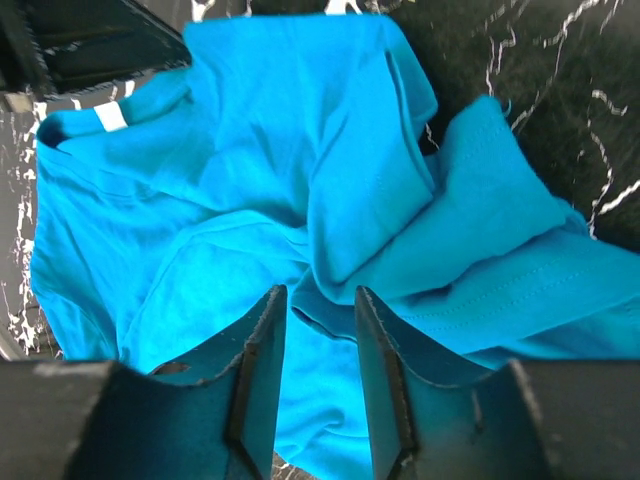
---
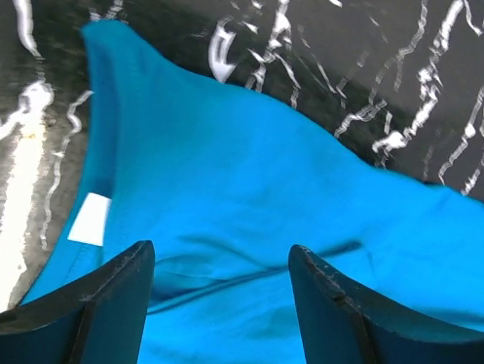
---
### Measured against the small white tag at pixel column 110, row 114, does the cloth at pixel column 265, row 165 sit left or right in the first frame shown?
right

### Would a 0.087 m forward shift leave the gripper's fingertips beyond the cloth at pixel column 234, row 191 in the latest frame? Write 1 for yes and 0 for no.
1

